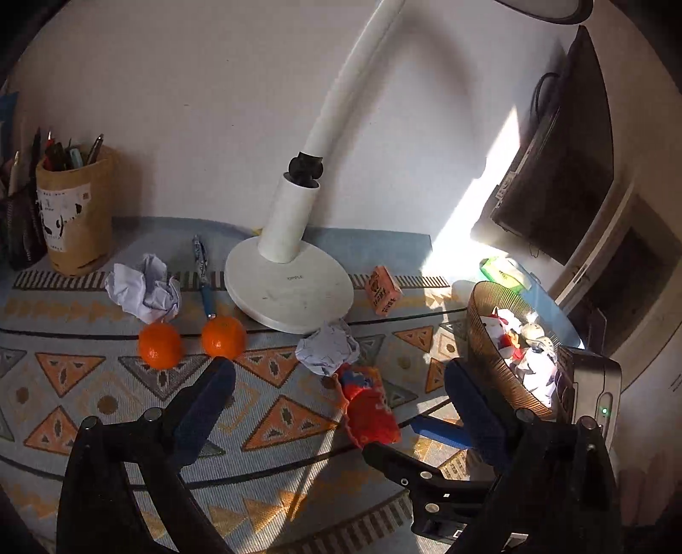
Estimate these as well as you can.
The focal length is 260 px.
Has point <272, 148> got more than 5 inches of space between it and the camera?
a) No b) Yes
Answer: b
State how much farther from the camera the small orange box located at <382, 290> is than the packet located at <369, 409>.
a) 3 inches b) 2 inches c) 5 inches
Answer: c
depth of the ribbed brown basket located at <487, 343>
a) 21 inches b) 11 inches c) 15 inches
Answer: b
